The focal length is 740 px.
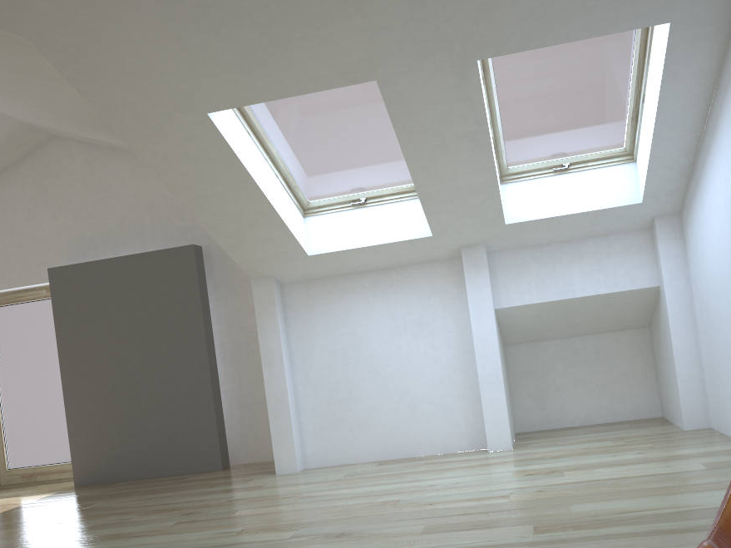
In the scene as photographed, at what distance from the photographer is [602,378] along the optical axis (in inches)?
266

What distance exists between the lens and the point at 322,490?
524cm

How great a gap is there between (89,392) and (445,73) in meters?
5.15

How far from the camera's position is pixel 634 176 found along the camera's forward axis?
5.66 m

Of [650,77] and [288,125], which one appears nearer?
[650,77]

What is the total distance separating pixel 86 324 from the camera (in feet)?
25.1

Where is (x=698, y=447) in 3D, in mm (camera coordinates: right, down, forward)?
(2261, 1173, 4800)

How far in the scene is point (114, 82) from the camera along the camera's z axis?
4.36 metres

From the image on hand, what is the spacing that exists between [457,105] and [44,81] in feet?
9.02

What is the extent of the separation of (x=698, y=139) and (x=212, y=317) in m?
4.88

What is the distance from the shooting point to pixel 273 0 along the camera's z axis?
3.86 metres

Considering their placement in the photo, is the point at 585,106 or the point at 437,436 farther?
the point at 437,436

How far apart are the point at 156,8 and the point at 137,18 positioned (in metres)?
0.13

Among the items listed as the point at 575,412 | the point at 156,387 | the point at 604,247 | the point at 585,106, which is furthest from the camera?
the point at 156,387

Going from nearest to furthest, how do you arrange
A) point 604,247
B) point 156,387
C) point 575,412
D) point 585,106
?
point 585,106 < point 604,247 < point 575,412 < point 156,387

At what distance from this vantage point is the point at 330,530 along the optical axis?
393cm

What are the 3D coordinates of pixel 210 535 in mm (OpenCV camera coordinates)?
(-902, 1520, 4249)

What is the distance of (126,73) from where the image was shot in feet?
14.1

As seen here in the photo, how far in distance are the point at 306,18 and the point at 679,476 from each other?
3222 millimetres

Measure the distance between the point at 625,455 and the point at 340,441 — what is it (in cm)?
252

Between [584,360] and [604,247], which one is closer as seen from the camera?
[604,247]

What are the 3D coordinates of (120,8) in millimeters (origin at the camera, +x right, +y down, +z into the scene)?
(-1215, -1312, 3894)

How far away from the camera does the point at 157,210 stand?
7.91 metres
